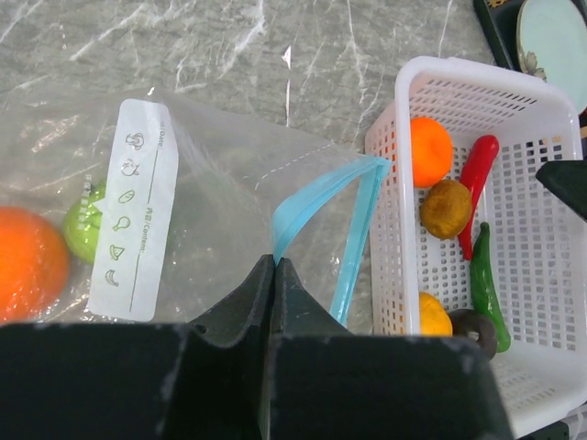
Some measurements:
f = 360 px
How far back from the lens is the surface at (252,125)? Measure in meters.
0.35 meters
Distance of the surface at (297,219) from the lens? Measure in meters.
0.15 meters
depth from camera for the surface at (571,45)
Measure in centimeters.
57 centimeters
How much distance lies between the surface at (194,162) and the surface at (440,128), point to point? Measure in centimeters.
25 centimeters
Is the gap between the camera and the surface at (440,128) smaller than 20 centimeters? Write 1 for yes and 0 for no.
0
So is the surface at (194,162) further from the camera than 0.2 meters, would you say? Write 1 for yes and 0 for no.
1
